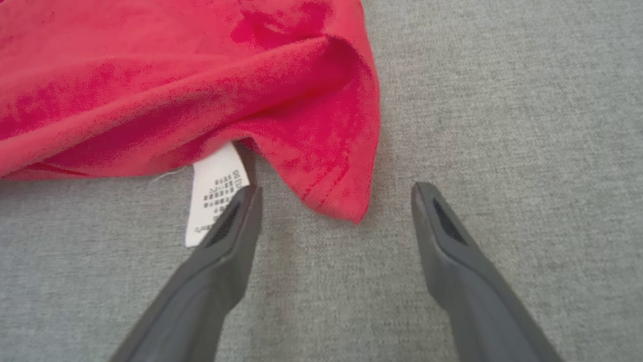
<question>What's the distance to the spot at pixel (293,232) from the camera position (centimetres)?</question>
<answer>12.1</answer>
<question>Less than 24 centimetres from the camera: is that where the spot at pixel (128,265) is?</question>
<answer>Yes</answer>
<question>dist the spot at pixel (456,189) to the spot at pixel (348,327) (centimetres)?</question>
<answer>5.3</answer>
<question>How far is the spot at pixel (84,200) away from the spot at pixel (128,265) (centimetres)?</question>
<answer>4.0</answer>
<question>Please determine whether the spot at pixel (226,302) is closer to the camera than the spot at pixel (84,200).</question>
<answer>Yes</answer>
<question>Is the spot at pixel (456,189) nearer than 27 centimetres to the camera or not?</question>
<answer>Yes</answer>
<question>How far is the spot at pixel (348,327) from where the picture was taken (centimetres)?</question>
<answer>10.4</answer>
